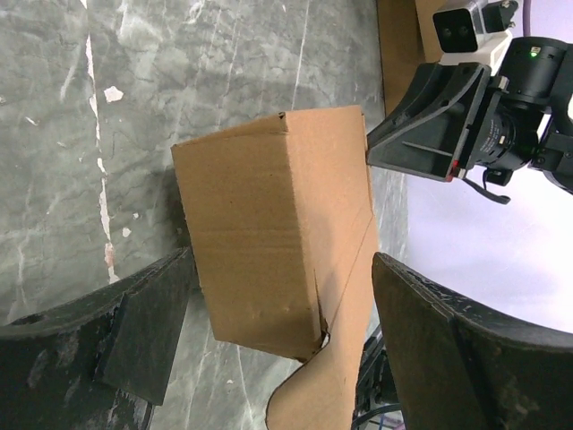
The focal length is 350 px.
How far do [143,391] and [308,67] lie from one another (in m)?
0.282

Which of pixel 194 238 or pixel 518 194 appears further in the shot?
pixel 518 194

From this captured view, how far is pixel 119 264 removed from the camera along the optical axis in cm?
15.4

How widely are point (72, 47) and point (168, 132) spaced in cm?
5.3

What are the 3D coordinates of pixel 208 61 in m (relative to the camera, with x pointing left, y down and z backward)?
(0.044, -0.089, -0.200)

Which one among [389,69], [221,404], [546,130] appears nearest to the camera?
[221,404]

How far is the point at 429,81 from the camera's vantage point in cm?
31.6

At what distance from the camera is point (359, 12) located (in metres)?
0.417

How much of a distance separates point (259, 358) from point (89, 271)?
14.4 centimetres

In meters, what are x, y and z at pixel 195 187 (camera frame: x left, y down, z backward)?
(0.037, -0.012, -0.143)

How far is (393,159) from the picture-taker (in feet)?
0.986

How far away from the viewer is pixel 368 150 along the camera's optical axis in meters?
0.287

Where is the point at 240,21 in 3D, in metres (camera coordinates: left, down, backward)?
(0.029, -0.127, -0.224)

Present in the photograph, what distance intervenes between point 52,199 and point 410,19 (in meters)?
0.482

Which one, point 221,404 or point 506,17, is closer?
point 221,404

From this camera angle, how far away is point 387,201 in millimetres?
533

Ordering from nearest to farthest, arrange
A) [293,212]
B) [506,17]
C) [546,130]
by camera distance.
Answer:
[293,212] < [506,17] < [546,130]

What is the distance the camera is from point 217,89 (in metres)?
0.206

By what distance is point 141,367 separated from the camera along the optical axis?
97 mm

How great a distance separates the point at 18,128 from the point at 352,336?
168 mm

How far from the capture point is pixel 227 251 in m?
0.146

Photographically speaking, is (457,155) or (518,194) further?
(518,194)

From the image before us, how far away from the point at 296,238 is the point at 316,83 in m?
0.228
